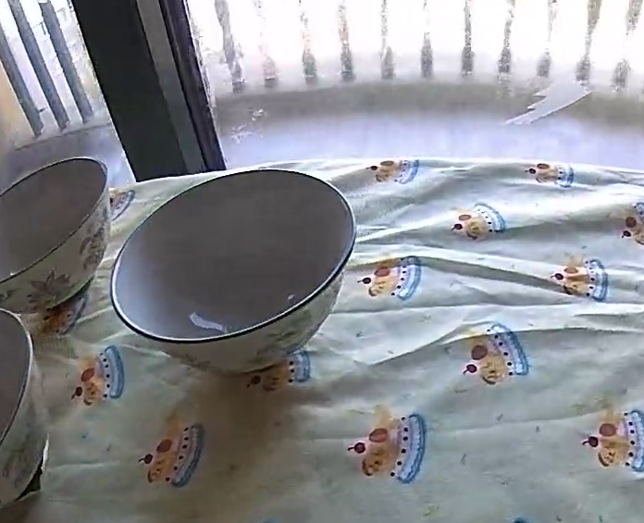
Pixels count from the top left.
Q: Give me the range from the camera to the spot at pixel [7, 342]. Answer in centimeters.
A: 28.7 centimeters
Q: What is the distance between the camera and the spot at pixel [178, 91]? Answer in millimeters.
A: 597 millimeters
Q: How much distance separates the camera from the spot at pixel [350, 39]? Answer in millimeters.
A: 597 millimeters
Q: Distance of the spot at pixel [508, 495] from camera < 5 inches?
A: no
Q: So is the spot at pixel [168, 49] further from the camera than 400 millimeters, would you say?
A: yes
